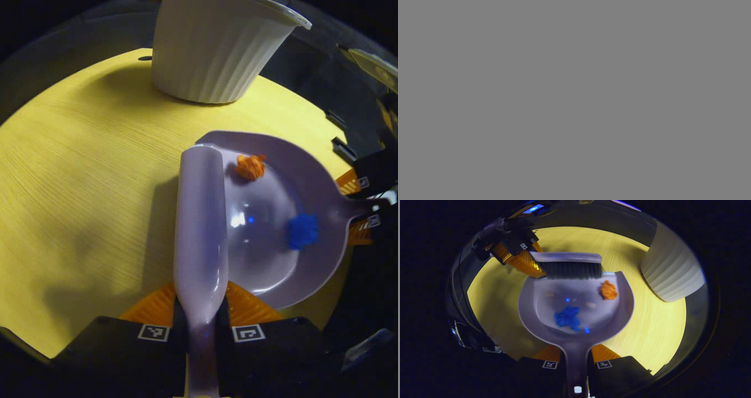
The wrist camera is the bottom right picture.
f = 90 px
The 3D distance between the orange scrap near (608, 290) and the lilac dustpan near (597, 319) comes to 2.5 inches.
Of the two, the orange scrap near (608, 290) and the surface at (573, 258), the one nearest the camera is the surface at (573, 258).
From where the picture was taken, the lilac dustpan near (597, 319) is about 5.8 inches away.
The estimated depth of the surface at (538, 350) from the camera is 5.2 inches.
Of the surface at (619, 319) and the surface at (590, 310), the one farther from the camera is the surface at (590, 310).
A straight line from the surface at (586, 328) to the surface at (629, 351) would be 4.2 inches long.
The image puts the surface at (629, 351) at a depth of 4.8 inches.
